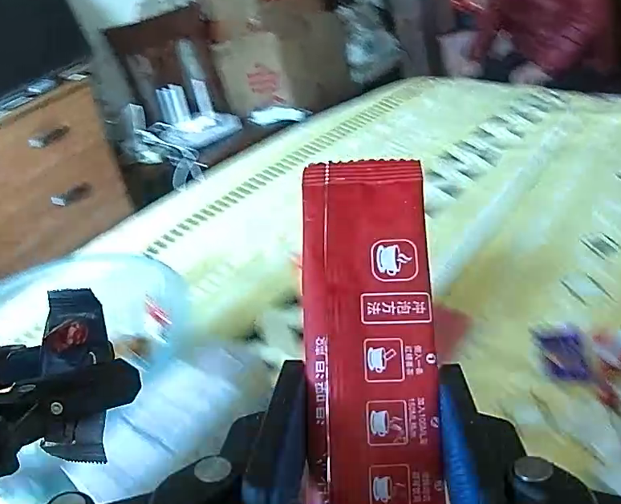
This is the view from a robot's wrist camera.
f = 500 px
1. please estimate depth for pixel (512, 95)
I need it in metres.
Looks like 1.088 m.
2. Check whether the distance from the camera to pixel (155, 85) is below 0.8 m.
no
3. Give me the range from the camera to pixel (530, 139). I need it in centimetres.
About 86.6 cm from the camera.
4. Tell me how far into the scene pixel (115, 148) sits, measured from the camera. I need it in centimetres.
The camera is 149.9 cm from pixel (115, 148).
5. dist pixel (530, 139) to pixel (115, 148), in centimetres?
Just about 124.6 cm.
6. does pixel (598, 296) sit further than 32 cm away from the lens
yes
